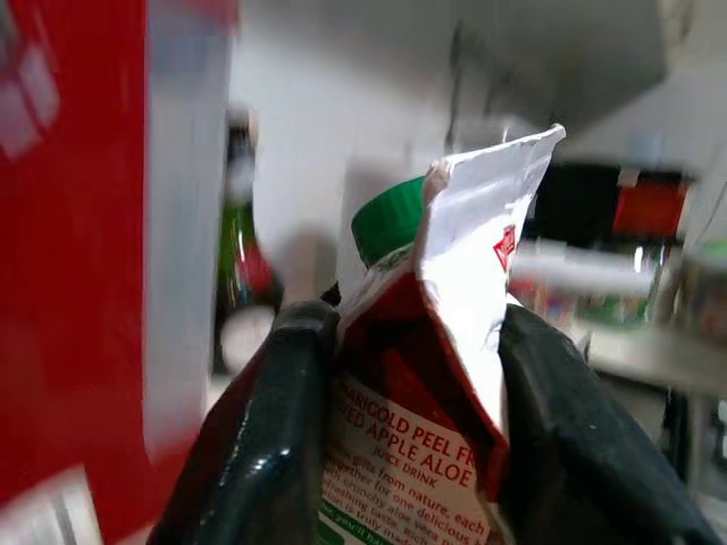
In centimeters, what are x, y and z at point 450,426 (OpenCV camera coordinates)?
(1.3, 2.4, 7.1)

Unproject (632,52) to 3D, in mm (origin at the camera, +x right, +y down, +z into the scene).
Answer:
(543, -450, 946)

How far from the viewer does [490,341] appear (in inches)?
2.73

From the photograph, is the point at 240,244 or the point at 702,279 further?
the point at 702,279

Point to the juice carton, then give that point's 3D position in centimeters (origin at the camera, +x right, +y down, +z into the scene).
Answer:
[427,387], at (0.9, 1.8, 7.1)

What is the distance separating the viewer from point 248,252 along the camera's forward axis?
1.341 ft

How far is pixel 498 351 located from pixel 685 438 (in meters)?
0.401

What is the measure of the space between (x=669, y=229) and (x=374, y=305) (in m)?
0.996

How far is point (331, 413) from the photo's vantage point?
0.082 m

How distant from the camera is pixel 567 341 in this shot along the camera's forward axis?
2.88 inches

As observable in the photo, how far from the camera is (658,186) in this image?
35.15 inches

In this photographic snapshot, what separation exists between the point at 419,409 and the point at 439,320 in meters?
0.019

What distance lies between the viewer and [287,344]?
7.4cm

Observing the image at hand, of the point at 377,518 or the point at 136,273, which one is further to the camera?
the point at 136,273

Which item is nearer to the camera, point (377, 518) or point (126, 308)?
point (377, 518)

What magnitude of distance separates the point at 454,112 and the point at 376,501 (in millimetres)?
856

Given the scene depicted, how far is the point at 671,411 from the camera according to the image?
412mm

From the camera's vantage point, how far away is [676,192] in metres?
0.878
